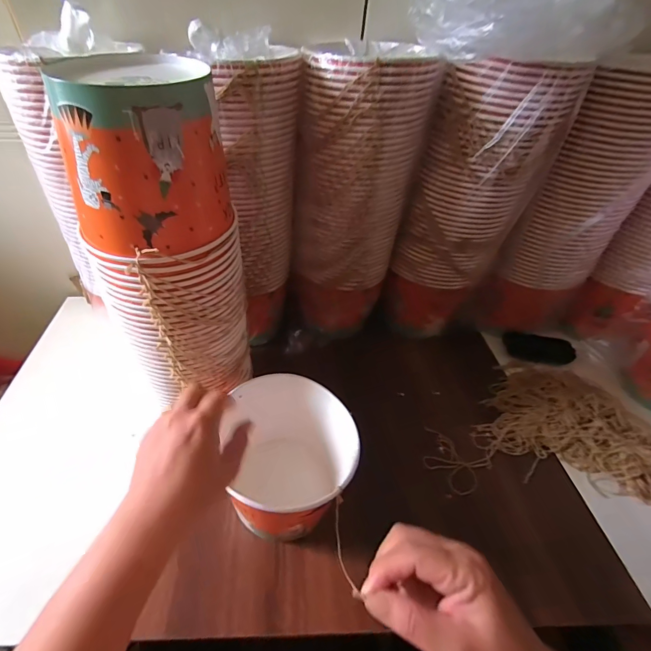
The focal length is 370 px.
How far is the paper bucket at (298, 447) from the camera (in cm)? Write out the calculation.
Opposite edges: (289, 374), (289, 541)
Real size: about 20.1 cm
Size in pixels = 541 - 374 = 167 px
Distance from the camera = focal length * real size / size in pixels = 370 * 20.1 / 167 = 44.5 cm
